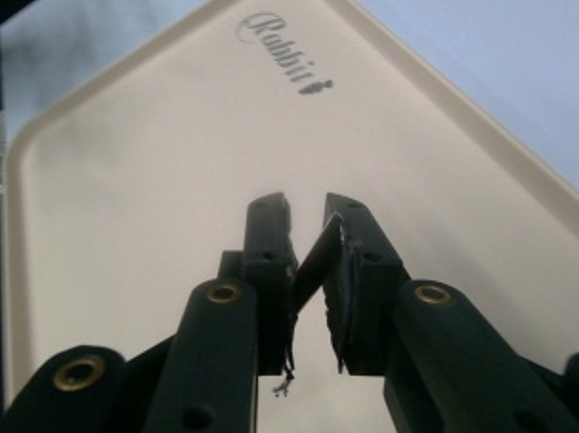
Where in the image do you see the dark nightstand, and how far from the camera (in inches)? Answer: There isn't a dark nightstand in this view.
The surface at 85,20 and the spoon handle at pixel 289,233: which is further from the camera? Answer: I don't see any spoon handle in this image.
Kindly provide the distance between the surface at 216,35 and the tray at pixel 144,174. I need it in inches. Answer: 4.7 in
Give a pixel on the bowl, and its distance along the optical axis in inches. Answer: I don't see the bowl anywhere in the frame.
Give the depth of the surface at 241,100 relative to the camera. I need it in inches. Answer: 10.3 in
